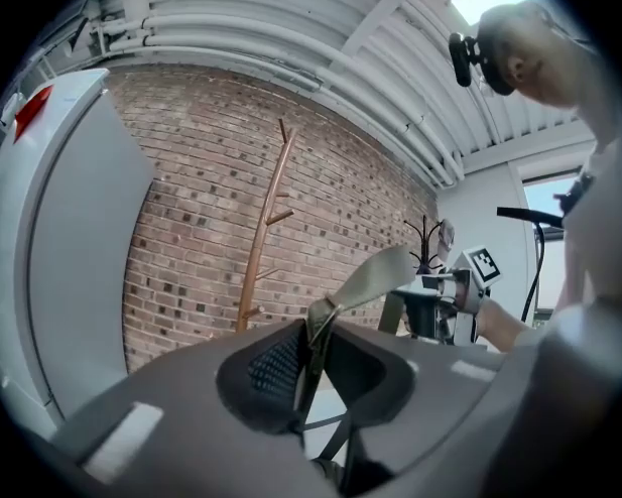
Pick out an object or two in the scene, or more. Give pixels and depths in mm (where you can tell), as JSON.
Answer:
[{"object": "band", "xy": [370, 278]}, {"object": "black coat stand", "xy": [425, 238], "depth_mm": 944}]

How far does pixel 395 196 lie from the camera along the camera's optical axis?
123.9 cm

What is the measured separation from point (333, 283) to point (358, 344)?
869 millimetres

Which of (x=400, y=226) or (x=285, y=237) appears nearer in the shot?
(x=285, y=237)

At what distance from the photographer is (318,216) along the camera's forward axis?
2.935 feet

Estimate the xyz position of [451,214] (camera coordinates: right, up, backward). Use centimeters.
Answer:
(179.7, 44.4, -151.0)

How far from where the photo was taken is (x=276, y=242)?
0.786 meters

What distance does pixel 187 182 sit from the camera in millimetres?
602

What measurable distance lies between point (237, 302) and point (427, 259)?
1.217m

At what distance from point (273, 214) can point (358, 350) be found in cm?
78.9

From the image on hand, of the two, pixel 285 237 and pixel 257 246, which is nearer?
pixel 257 246

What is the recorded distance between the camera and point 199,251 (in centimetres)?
62.7

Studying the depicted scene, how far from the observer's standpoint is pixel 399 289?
7.89 inches

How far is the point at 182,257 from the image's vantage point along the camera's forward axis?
592 mm

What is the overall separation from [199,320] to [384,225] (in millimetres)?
1364

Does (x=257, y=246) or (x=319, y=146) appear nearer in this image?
(x=257, y=246)

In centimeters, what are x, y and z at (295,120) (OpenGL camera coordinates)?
(-10.7, 89.8, -86.8)

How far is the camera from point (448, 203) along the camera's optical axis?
1555mm
